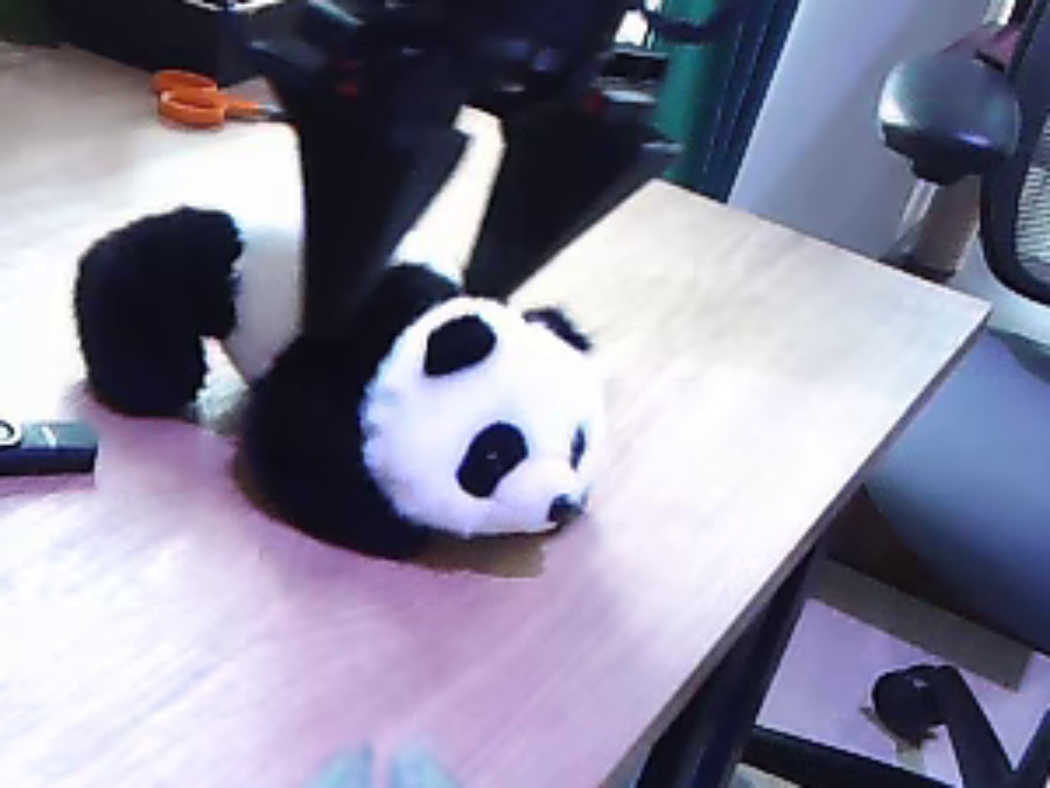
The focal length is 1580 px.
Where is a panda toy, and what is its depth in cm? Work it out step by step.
Position in the image: (446, 418)
Endpoints: (78, 327), (597, 461)
Size in the image = sqrt((597 - 78)**2 + (461 - 327)**2) = 536 px
Physical size ~ 16.9 cm
Depth = focal length * physical size / size in the image = 1580 * 16.9 / 536 = 49.8 cm
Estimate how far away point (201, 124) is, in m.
0.754
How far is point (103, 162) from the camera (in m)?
0.689
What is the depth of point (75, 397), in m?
0.509
